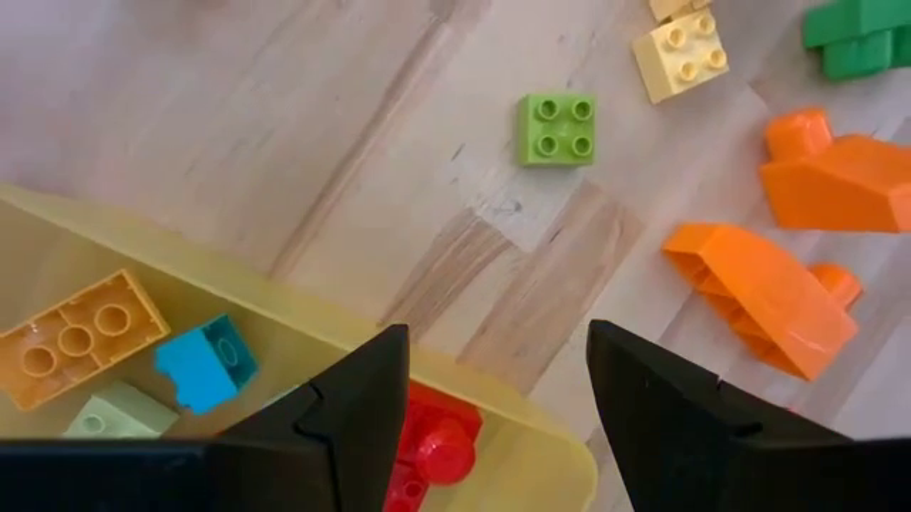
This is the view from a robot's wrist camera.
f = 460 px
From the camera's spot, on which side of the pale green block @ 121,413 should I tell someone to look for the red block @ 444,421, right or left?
right
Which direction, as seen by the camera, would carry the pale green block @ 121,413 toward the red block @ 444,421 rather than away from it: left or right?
right
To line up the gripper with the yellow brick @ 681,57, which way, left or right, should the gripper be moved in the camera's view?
right
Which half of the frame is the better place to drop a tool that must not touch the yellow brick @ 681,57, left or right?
left
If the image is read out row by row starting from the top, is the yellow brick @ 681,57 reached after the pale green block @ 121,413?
no
